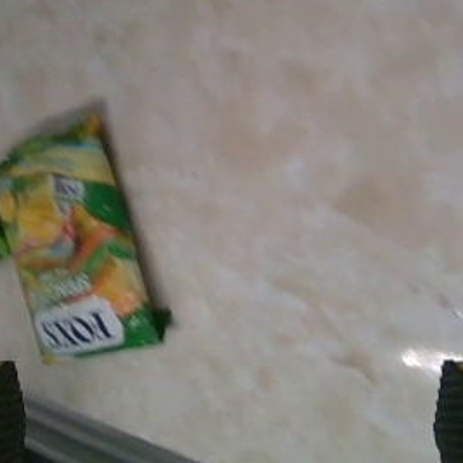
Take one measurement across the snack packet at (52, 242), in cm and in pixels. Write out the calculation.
Real span ≈ 14.3 cm
Edges: (19, 147), (92, 353)
Apparent span = √((92 − 19)² + (353 − 147)²) = 219 px
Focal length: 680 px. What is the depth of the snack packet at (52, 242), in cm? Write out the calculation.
Depth = focal length × real span ÷ apparent span = 680 × 14.3 ÷ 219 = 44.4 cm
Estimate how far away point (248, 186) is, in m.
0.358
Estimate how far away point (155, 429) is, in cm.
43.4
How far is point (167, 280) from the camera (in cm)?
40.9
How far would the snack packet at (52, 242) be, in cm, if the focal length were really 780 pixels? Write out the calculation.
Depth = focal length × real span ÷ apparent span = 780 × 14.3 ÷ 219 = 50.9 cm
